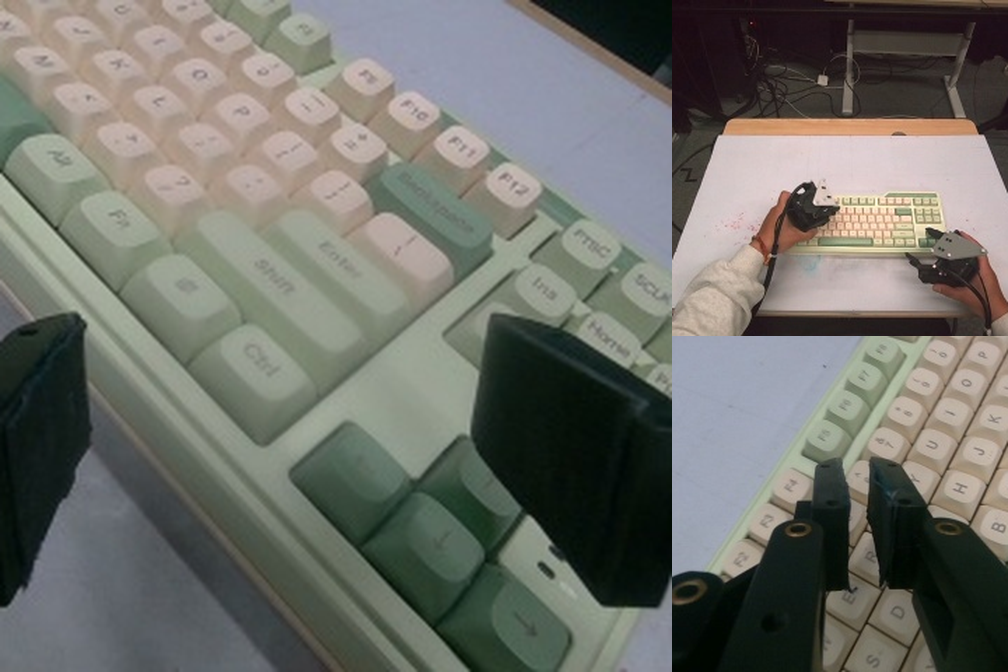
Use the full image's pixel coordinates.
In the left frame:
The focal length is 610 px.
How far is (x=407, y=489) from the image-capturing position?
0.124 m

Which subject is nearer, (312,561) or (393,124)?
(312,561)

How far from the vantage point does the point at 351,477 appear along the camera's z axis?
117mm

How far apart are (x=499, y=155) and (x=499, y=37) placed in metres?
0.192

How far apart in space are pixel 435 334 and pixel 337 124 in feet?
0.237

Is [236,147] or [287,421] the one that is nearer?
[287,421]

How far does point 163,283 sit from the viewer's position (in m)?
0.127

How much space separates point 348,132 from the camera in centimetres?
17.8

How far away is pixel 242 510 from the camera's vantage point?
0.378ft

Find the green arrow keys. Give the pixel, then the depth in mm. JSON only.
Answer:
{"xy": [404, 528], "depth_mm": 116}

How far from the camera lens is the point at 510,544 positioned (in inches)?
5.09

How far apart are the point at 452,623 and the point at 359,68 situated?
0.527 feet

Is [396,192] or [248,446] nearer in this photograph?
[248,446]

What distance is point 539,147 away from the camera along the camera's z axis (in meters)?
0.298

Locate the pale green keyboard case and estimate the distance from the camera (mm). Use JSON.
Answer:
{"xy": [370, 384], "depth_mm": 139}

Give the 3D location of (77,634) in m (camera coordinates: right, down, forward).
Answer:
(-0.048, 0.056, 0.107)

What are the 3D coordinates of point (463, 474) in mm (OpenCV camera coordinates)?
(25, 28, 126)

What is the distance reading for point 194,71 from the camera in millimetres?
175

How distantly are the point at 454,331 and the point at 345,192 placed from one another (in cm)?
4.7
